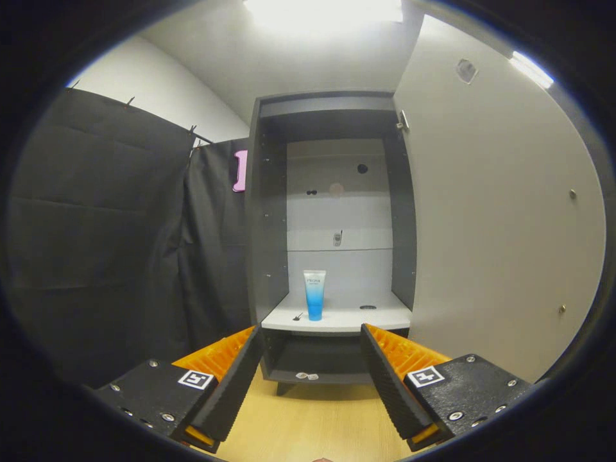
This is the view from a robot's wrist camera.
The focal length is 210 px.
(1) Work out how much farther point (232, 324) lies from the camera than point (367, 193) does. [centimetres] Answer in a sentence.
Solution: Point (232, 324) is more remote from the camera than point (367, 193) by 24.6 cm.
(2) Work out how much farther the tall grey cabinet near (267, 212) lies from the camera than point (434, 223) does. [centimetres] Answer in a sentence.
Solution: The tall grey cabinet near (267, 212) is more remote from the camera than point (434, 223) by 21.5 cm.
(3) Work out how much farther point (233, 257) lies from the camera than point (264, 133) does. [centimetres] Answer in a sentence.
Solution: Point (233, 257) is more remote from the camera than point (264, 133) by 43.4 cm.
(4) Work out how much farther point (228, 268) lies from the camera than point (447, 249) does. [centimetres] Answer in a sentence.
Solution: Point (228, 268) is more remote from the camera than point (447, 249) by 65.5 cm.
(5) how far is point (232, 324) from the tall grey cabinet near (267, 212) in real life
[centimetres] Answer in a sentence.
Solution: The distance separating the tall grey cabinet near (267, 212) and point (232, 324) is roughly 74.3 cm.
